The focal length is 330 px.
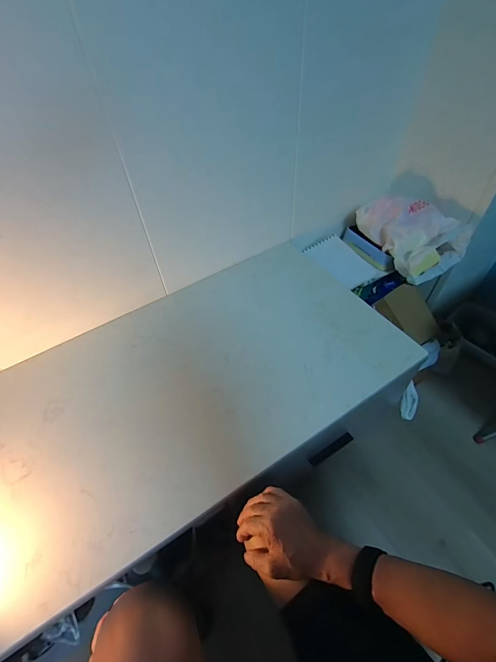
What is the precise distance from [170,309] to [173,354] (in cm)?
12.5

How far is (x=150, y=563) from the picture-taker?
687mm

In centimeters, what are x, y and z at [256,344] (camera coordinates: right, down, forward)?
(2.0, 3.0, 72.5)

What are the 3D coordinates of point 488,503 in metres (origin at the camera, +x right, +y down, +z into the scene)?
(0.663, 0.475, 0.906)

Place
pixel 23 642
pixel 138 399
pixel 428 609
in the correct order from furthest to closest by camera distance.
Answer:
1. pixel 138 399
2. pixel 23 642
3. pixel 428 609

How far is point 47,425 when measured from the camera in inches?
25.07

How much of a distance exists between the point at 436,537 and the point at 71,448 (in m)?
0.912

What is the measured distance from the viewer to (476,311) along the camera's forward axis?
1.160 meters

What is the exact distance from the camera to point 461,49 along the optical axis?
0.791 metres

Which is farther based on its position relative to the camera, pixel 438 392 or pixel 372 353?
pixel 438 392

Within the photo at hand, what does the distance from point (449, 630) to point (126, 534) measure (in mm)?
437

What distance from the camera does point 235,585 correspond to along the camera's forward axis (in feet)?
2.460

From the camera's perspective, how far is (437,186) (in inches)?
37.14

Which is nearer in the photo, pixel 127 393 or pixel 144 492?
pixel 144 492

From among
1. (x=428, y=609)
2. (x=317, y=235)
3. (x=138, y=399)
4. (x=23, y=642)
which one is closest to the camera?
(x=428, y=609)

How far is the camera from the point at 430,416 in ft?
3.364

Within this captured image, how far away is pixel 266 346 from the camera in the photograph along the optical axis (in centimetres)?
72.0

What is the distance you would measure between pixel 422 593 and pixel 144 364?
0.594 meters

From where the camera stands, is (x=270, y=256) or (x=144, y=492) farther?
(x=270, y=256)

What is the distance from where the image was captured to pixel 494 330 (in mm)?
1116

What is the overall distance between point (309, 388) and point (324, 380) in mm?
37

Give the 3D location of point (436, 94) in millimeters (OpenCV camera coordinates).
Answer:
(500, -626, 869)

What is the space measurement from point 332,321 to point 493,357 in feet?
2.517
